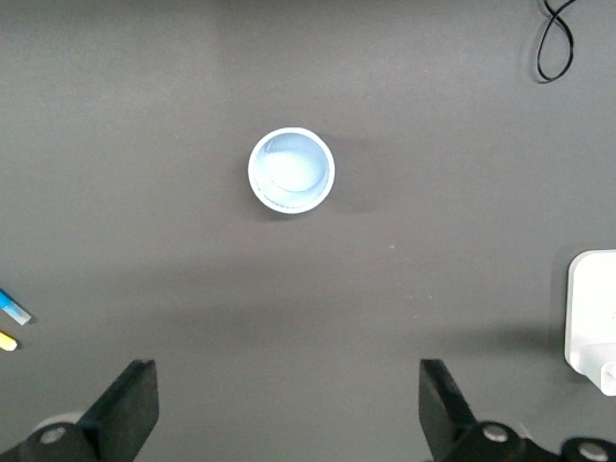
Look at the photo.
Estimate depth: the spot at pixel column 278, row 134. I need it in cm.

49.5 centimetres

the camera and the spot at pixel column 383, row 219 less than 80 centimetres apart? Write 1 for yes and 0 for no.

1

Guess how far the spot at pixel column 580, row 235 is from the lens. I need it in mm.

569 millimetres

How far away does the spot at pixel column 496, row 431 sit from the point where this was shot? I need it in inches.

4.2 inches

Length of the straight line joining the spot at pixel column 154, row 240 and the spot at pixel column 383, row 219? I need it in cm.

30.6 centimetres

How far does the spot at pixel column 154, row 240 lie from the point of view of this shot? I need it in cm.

60.2 centimetres

